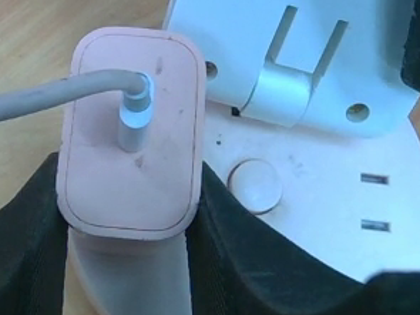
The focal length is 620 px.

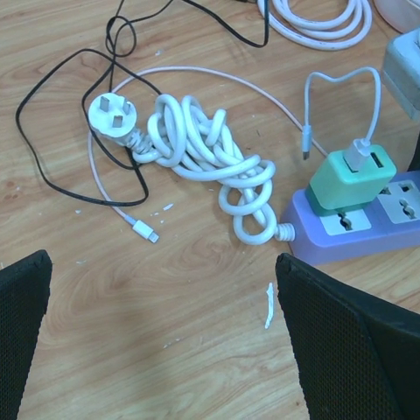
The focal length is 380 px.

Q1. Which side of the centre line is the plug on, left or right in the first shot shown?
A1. Left

